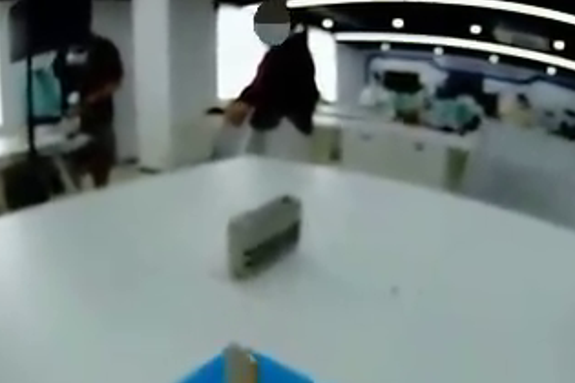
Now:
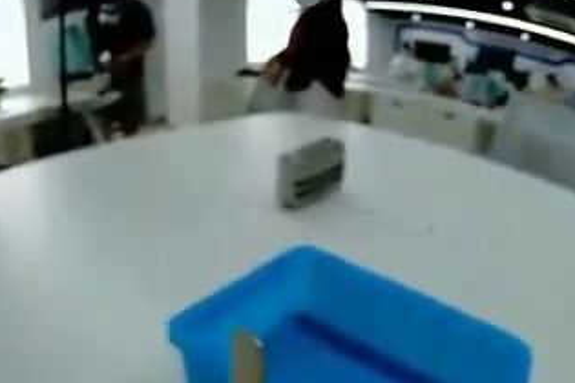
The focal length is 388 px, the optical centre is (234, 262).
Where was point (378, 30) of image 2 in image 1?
[348, 61]
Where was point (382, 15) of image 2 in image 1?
[351, 46]
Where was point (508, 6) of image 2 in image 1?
[476, 29]
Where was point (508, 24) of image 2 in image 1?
[476, 47]
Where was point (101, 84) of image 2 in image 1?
[70, 127]
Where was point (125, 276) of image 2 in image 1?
[64, 367]
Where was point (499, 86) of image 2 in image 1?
[468, 110]
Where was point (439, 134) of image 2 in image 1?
[408, 168]
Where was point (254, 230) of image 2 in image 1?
[202, 307]
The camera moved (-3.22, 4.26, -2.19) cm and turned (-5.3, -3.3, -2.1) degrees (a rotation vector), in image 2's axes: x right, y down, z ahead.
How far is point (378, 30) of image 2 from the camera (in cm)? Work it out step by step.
Same point in image 1: (348, 61)
Lens distortion: too large to triangulate
Depth ≈ 477.6 cm
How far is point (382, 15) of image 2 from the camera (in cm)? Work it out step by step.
Same point in image 1: (351, 46)
Lens distortion: too large to triangulate
Depth ≈ 468.2 cm
